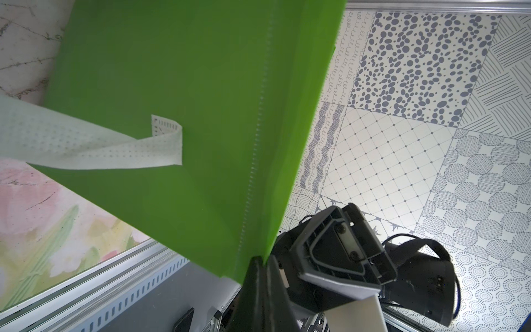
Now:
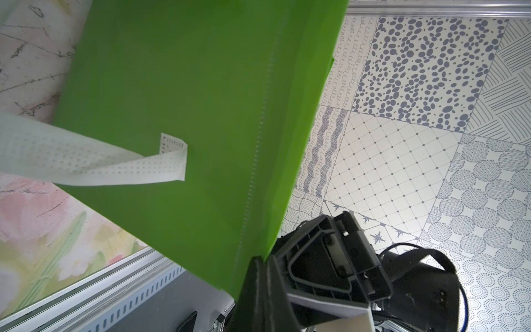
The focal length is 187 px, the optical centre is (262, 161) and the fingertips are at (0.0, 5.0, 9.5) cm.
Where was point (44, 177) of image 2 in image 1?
[34, 160]
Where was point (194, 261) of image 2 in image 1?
[195, 249]
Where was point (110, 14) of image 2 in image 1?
out of view
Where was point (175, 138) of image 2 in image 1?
[168, 119]
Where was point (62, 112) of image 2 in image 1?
[50, 98]
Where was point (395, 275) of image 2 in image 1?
[398, 262]
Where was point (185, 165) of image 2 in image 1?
[181, 149]
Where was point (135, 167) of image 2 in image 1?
[127, 150]
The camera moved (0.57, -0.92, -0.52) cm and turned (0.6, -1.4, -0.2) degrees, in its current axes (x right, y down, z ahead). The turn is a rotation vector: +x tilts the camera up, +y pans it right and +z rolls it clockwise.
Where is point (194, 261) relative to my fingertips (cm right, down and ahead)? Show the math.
Match in image 1: (195, 249)
Lens distortion: small, but non-square pixels can throw off triangulation
Depth by eye: about 12.7 cm
Right of the camera: about -4.6 cm
Down from the camera: about 6.4 cm
Offset = (right, down, depth) - fingertips = (-4.6, 6.4, 12.7) - (0.0, 5.0, 9.5) = (-4.6, 1.4, 3.2) cm
Is that point where the fingertips would close? no
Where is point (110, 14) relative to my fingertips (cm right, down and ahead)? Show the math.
Match in image 1: out of view, so can't triangulate
Depth by eye: about 17.4 cm
Right of the camera: about -14.2 cm
Down from the camera: about -12.9 cm
Offset = (right, down, depth) - fingertips = (-14.2, -12.9, 17.4) - (0.0, 5.0, 9.5) = (-14.2, -17.9, 7.9) cm
Is that point where the fingertips would close? no
